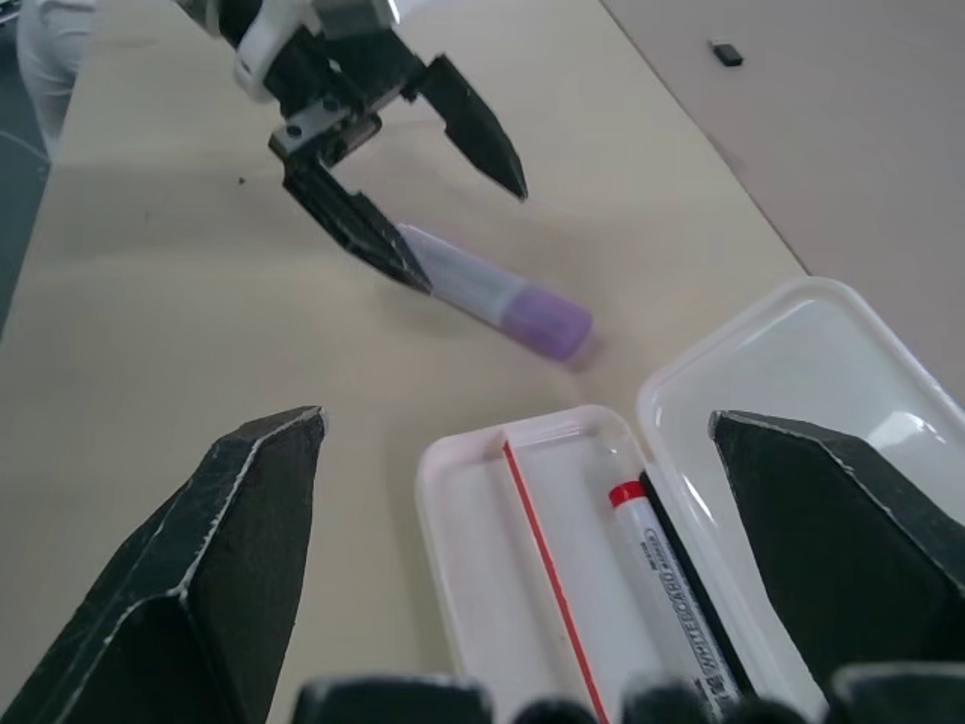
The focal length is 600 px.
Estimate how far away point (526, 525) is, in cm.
22.3
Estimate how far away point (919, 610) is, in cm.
6.0
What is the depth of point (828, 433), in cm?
7.8
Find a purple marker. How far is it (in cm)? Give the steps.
Location: (537, 317)
Edge pixels: (475, 316), (498, 269)
Span in the image = √((498 - 475)² + (316 - 269)²) = 52 px
True span ≈ 2.5 cm
Distance = focal length × true span / span in the image = 600 × 2.5 / 52 = 28.8 cm
